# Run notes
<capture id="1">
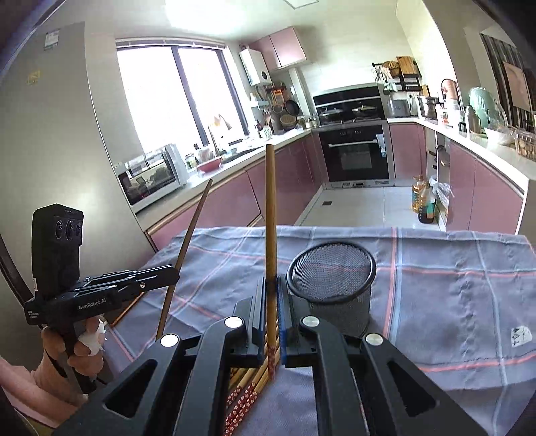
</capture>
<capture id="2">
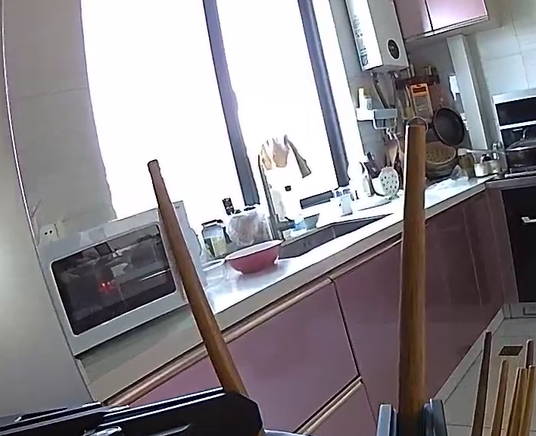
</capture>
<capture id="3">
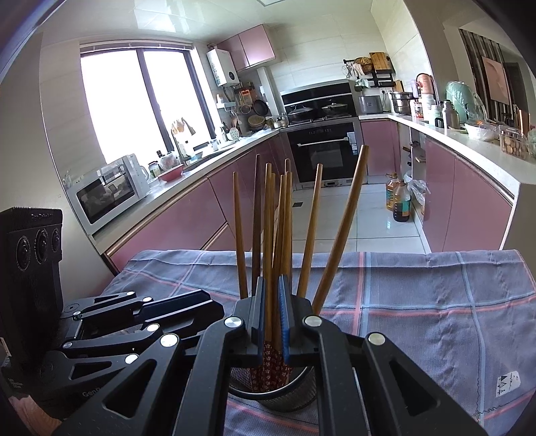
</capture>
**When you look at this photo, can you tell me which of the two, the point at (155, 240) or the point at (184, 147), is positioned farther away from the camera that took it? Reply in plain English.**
The point at (184, 147) is further away.

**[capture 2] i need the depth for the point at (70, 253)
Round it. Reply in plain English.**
It's about 97 cm away.

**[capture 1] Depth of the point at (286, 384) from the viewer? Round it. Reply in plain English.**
Somewhere near 18 cm.

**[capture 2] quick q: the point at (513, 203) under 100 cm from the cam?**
no

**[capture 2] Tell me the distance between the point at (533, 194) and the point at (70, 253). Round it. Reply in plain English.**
Looks like 206 cm.

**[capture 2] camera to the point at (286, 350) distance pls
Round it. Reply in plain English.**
Maybe 111 cm.

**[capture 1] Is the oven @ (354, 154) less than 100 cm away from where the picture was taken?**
no

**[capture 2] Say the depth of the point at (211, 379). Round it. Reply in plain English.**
Roughly 94 cm.

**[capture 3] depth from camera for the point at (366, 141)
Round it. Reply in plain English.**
That's 185 cm.

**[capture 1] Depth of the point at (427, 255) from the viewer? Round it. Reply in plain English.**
I'd say 26 cm.

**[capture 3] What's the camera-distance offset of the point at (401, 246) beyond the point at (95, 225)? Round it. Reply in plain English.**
Just about 55 cm.

